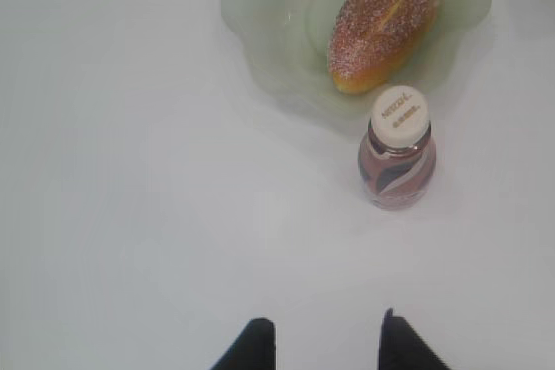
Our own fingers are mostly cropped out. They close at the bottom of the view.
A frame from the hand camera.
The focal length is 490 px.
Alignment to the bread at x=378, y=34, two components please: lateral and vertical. 4.3 centimetres right and 7.2 centimetres up to line up with the bread at x=378, y=34.
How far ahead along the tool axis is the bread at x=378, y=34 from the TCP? Roughly 31.0 centimetres ahead of the tips.
